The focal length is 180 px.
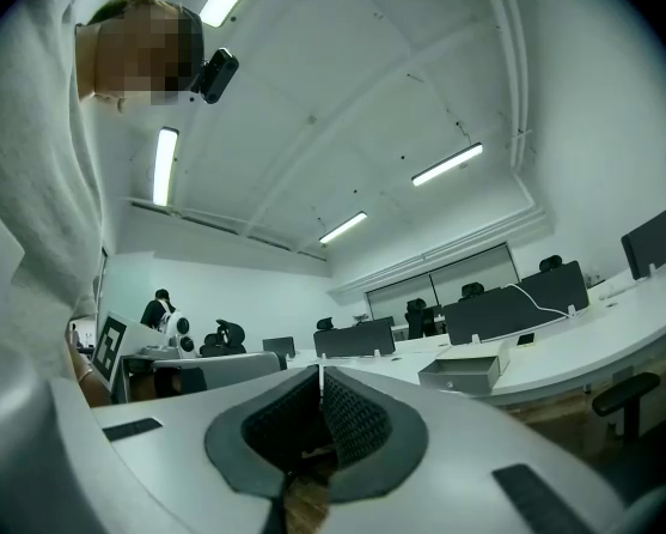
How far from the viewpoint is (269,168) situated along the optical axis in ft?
8.627

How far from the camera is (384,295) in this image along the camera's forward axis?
4.731 metres

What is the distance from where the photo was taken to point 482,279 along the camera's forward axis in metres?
3.174

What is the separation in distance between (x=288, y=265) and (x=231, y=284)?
5.237 ft

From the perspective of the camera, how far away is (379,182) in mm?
3294

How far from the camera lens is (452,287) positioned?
3.599m

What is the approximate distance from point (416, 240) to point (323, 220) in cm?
216.4

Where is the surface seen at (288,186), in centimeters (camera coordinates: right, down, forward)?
(-78.3, -146.8, 307.0)

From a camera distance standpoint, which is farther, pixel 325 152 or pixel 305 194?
pixel 305 194

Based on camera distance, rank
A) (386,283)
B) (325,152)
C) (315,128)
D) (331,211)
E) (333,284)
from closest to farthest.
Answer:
(315,128)
(325,152)
(331,211)
(386,283)
(333,284)

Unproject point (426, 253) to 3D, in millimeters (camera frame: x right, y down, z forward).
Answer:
(1884, -289, 3464)

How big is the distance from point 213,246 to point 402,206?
4195 mm

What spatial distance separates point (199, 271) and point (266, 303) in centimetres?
152.8

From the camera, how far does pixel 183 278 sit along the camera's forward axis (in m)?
2.681

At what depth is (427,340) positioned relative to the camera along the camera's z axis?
1.363 m

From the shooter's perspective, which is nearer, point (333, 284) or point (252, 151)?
point (252, 151)

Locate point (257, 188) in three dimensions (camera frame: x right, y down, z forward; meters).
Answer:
(-1.333, -1.425, 2.961)

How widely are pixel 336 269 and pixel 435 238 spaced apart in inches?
109.73

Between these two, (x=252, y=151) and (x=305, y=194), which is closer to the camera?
(x=252, y=151)

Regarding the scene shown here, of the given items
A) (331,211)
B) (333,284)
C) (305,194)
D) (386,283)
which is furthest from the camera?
(333,284)

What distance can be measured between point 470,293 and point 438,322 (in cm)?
95.9

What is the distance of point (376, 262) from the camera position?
4.424 meters

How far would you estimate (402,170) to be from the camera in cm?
308.9
